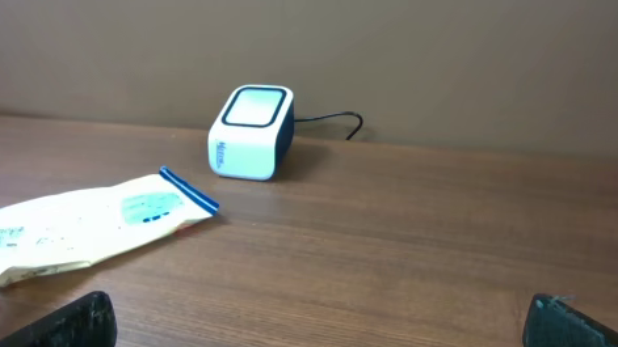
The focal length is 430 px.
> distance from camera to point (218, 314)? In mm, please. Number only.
343
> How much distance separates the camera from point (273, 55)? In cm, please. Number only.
62.1
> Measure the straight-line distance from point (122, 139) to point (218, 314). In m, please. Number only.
0.429
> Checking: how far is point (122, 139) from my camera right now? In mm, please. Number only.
672
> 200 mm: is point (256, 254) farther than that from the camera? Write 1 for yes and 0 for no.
1
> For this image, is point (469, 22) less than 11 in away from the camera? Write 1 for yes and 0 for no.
0
